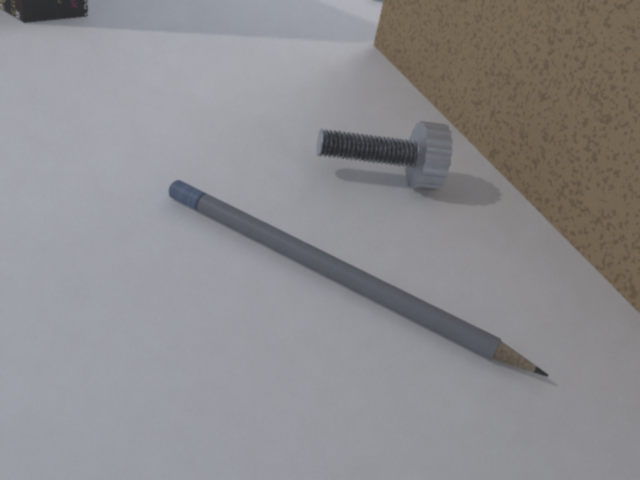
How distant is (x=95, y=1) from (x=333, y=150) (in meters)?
0.241

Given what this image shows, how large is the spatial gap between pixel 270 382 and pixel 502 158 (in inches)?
7.29

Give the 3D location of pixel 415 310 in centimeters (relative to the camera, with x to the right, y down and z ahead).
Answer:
(3.0, 2.2, 19.9)

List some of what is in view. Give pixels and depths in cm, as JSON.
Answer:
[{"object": "pen", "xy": [352, 277], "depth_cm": 20.6}]

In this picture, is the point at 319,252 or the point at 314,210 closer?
the point at 319,252

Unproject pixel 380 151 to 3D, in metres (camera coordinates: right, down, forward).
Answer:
(0.025, -0.037, 0.265)

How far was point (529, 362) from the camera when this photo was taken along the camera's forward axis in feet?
0.620

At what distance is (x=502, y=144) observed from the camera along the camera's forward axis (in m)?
0.305

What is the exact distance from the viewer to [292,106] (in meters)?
0.328

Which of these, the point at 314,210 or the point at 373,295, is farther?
the point at 314,210

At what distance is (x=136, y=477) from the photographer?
0.141m

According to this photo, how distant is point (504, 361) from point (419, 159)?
10.5 cm

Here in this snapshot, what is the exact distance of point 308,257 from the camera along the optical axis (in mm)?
212

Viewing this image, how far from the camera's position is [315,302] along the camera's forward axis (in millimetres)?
202

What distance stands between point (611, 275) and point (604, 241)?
13 millimetres

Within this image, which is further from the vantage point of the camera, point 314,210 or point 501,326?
point 314,210

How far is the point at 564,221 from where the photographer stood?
0.872 ft

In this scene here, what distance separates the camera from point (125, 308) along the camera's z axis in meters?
0.184
